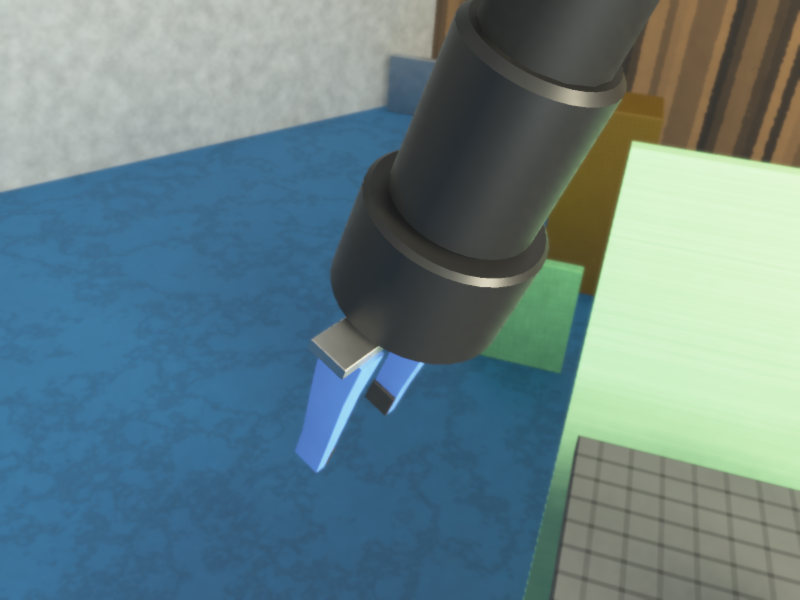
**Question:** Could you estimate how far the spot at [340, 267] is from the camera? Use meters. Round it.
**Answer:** Around 0.29 m.

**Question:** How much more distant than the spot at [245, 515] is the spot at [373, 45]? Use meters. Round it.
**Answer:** It's 2.02 m farther away.

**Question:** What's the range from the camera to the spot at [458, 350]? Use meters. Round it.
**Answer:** 0.29 m, roughly.

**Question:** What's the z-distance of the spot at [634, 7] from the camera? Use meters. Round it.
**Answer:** I'd estimate 0.20 m.

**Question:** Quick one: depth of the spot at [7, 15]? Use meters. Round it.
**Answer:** Close to 2.41 m.

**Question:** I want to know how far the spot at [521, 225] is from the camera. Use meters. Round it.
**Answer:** It's 0.25 m away.

